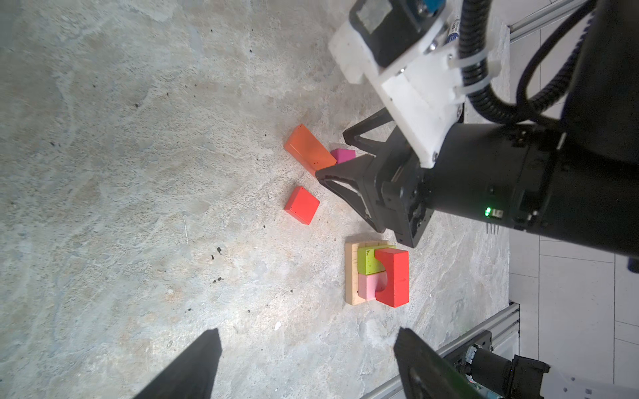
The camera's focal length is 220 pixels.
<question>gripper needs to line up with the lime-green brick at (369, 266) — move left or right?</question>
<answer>right</answer>
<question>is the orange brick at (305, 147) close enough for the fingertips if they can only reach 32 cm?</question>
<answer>Yes.</answer>
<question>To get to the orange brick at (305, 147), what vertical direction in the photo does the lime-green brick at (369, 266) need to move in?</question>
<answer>up</answer>
